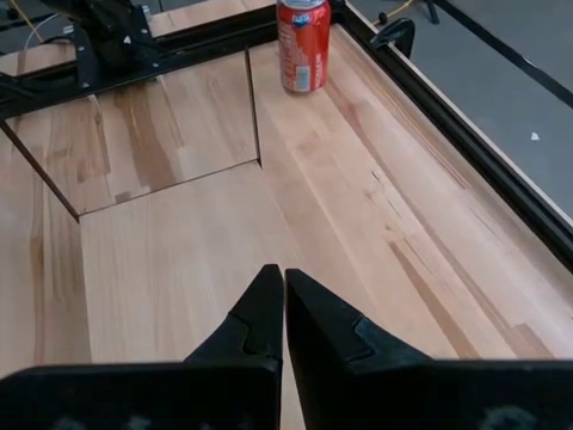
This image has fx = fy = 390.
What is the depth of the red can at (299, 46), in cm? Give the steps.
Actual span: about 6.1 cm
Endpoints: (279, 46), (327, 46)
Span in the image = 327 - 279 = 48 px
Distance = focal length * actual span / span in the image = 390 * 6.1 / 48 = 49.6 cm
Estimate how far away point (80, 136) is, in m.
0.54
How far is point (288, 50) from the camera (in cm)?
49.4
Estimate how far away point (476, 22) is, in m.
2.08
